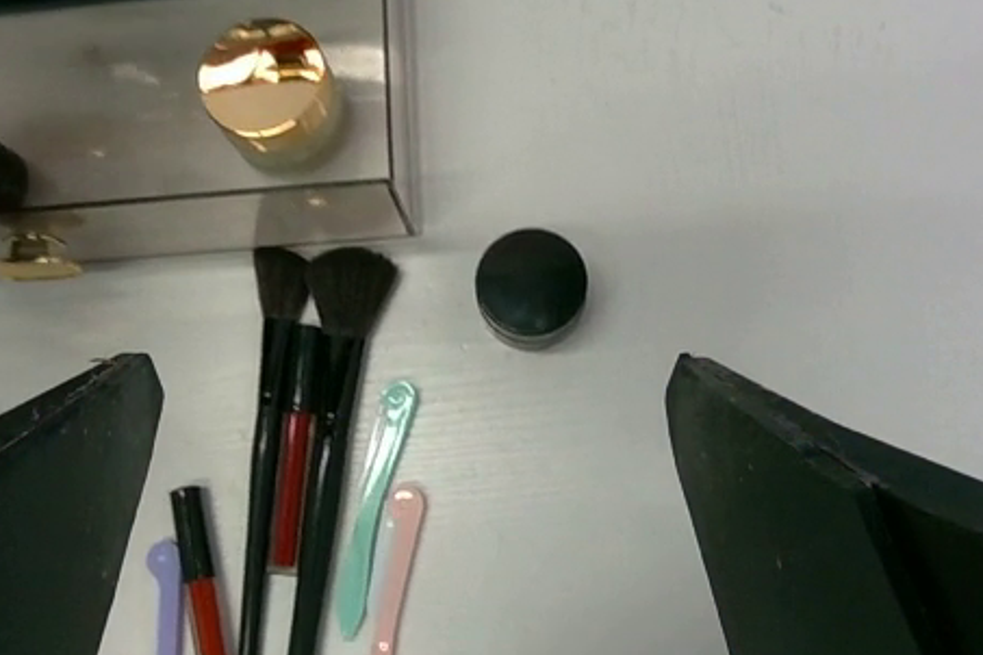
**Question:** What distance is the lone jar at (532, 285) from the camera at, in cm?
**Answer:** It's about 34.4 centimetres away.

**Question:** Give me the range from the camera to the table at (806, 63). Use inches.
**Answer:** I'd estimate 15.2 inches.

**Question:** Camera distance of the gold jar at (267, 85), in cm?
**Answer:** 36.0 centimetres from the camera.

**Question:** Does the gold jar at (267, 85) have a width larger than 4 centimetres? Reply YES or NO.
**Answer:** YES

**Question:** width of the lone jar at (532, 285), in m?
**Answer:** 0.046 metres or so.

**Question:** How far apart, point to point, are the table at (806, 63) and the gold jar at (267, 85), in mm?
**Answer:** My estimate is 242 millimetres.

